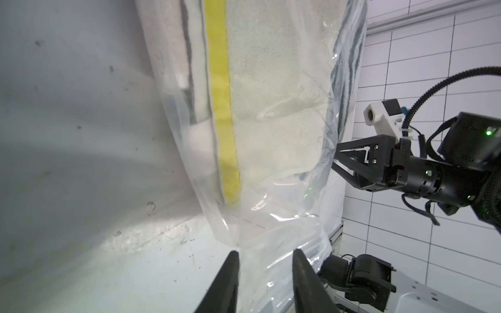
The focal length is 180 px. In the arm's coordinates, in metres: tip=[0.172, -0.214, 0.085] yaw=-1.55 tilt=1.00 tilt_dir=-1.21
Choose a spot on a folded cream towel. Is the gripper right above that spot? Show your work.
Folded cream towel: at (270, 94)
Going straight down, the gripper lands at: (183, 218)
Error right in the image ≈ 0.058 m
Error up in the image ≈ 0.087 m
Image right, in the arm's axes = (cos(yaw), sin(yaw)) = (cos(-1.55), sin(-1.55)) = (0.021, -1.000)
Image up, in the arm's axes = (-sin(yaw), cos(yaw)) = (1.000, 0.021)
Move = error right · image right + error up · image up = 0.058 · (0.021, -1.000) + 0.087 · (1.000, 0.021) = (0.088, -0.056) m
Goal = tip + move = (0.172, -0.214) + (0.088, -0.056) = (0.260, -0.270) m
Length of the move = √(0.088² + (-0.056)²) = 0.104 m
Lined up (within 0.02 m)? 0.104 ≥ 0.02, so no
